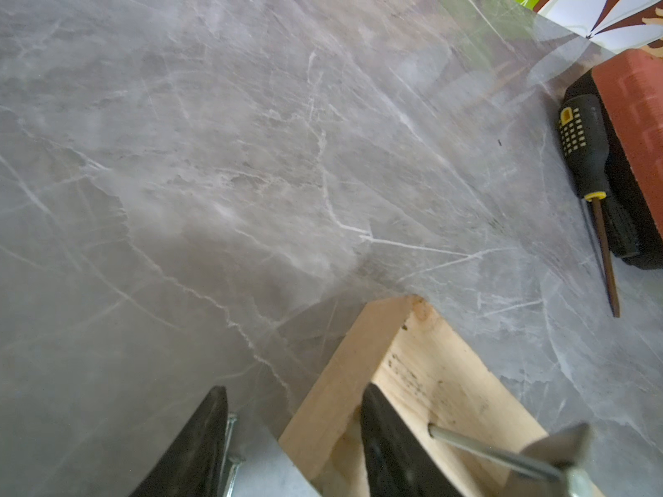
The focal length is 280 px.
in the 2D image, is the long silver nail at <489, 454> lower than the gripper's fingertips Yes
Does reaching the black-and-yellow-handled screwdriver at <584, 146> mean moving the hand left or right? Right
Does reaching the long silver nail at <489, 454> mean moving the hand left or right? Right
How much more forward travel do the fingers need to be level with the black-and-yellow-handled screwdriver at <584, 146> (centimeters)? About 20.2cm
